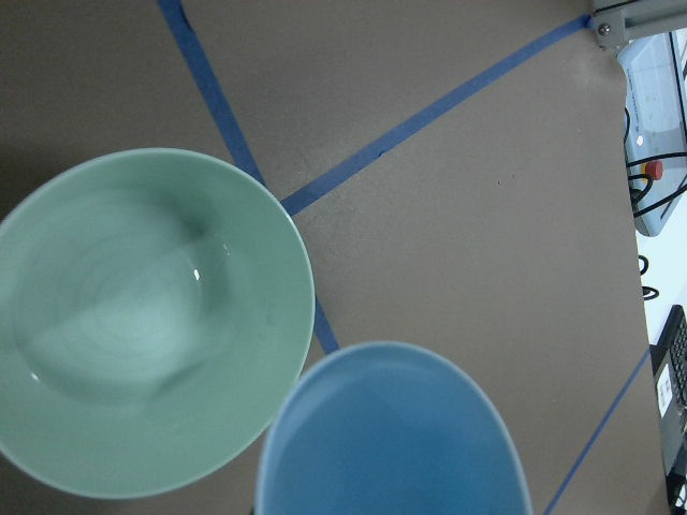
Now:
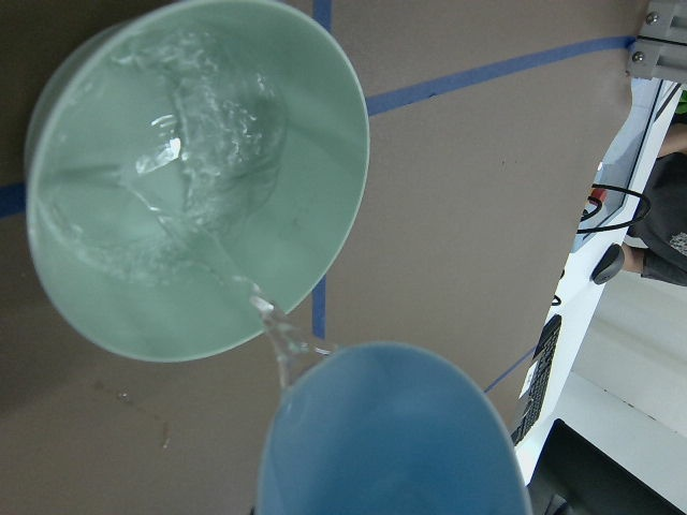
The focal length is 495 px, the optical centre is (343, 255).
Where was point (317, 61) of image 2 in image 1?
[213, 177]
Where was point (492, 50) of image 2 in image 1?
[428, 91]
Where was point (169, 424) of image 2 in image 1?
out of view
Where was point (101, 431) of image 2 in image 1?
out of view
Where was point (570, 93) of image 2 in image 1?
[544, 92]
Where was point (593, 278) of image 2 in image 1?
out of view
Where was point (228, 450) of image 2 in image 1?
out of view
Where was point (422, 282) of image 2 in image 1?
[463, 328]
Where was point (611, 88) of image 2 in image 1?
[592, 68]
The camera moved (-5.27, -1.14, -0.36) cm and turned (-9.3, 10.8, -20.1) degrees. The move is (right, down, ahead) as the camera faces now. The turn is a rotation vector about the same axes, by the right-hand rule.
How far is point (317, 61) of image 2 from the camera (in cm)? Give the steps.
Same point in image 1: (213, 177)
Lens distortion: small
With the camera's turn undone = (213, 177) rotated by (9.3, -10.8, 20.1) degrees = (154, 22)
Shift in x = 154 - 317 = -163 px
Pixels from centre = 154 - 343 = -189 px
Depth = (focal length × move right - pixels from centre × move ahead) / shift = (495 × (-5.27) - (-189) × (-0.36)) / (-163) = (-2608.65 - 68.04) / (-163) = -2676.69 / (-163) = 16.4 cm
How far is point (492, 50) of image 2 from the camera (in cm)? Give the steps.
Same point in image 1: (428, 91)
Lens distortion: small
With the camera's turn undone = (428, 91) rotated by (9.3, -10.8, 20.1) degrees = (405, 29)
Shift in x = 405 - 492 = -87 px
Pixels from centre = 405 - 343 = 62 px
Depth = (focal length × move right - pixels from centre × move ahead) / shift = (495 × (-5.27) - 62 × (-0.36)) / (-87) = (-2608.65 - (-22.32)) / (-87) = -2586.33 / (-87) = 29.7 cm
